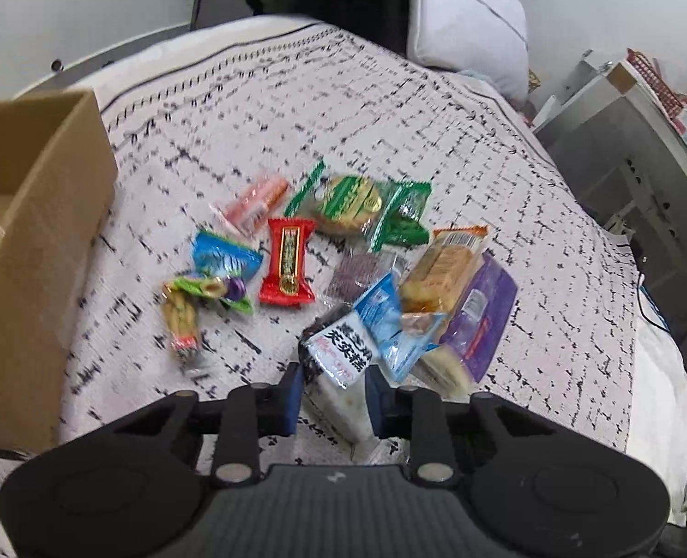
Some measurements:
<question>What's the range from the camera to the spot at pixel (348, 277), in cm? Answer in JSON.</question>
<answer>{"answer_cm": 21}</answer>
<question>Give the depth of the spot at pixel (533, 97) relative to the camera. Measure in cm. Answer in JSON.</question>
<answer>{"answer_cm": 69}</answer>
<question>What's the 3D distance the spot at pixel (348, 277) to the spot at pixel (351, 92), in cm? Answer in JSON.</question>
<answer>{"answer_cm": 25}</answer>
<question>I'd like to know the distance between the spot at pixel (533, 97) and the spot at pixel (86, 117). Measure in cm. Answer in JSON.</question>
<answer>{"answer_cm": 92}</answer>
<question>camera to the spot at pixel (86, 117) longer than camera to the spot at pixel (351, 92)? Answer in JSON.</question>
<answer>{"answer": false}</answer>
